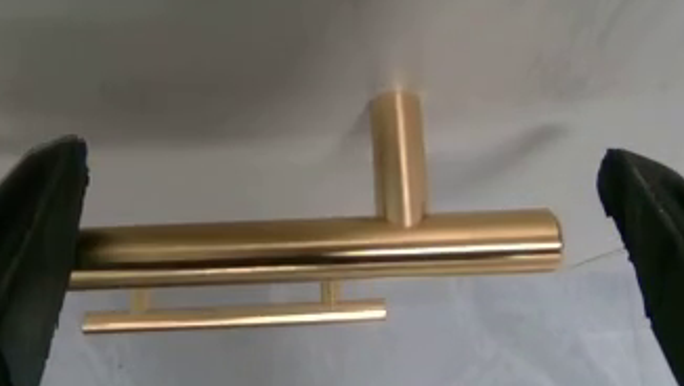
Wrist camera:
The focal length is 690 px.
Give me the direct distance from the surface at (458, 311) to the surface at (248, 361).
0.154 metres

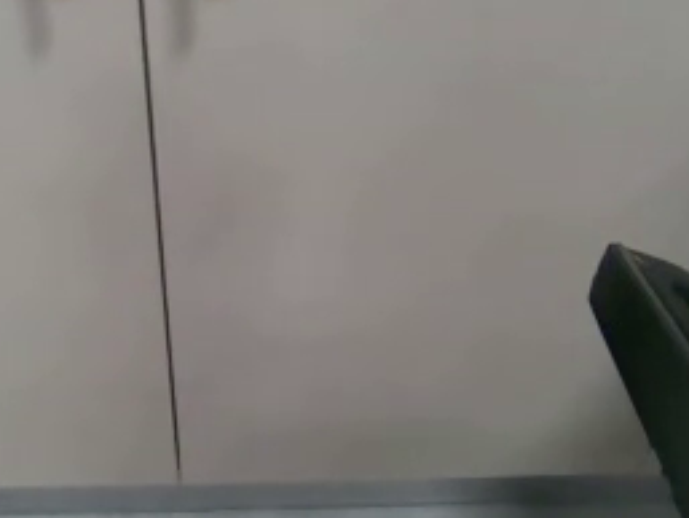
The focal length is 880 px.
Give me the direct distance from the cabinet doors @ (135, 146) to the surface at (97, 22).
0.077 metres

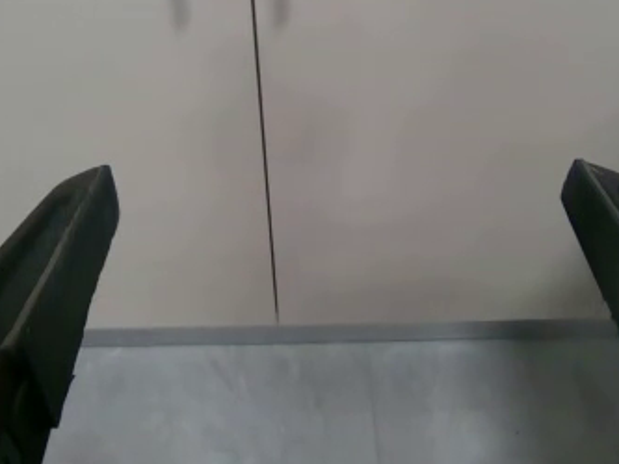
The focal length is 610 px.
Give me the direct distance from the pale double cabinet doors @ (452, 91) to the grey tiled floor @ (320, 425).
0.438 metres

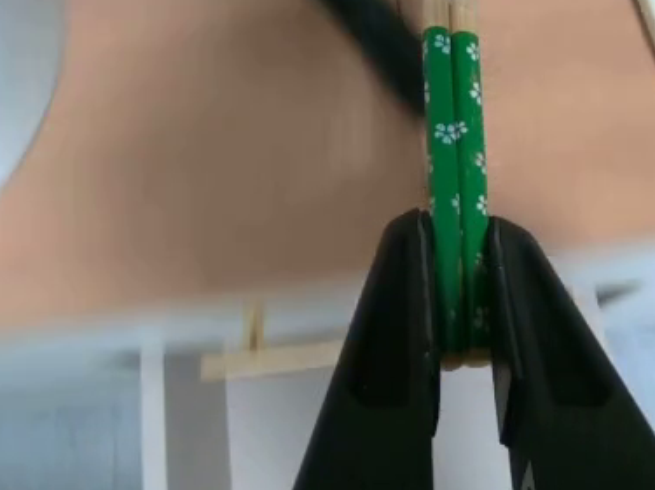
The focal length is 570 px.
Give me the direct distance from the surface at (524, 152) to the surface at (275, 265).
0.088 metres

